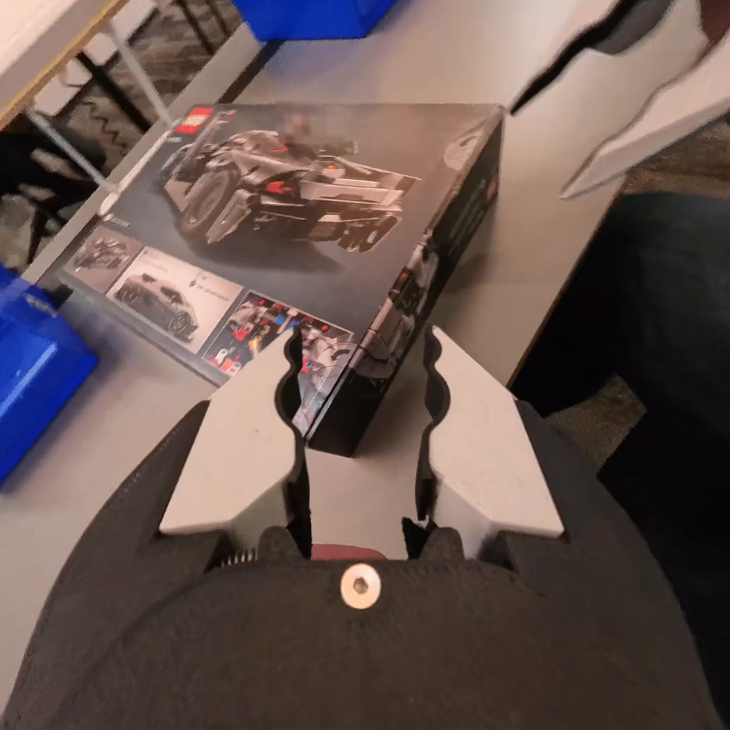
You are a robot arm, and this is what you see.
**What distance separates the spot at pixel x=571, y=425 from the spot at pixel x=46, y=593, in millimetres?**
953

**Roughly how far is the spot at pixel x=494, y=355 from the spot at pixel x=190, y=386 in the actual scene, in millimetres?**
281

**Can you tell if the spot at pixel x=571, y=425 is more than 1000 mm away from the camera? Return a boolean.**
False

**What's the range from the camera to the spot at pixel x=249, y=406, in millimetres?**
89

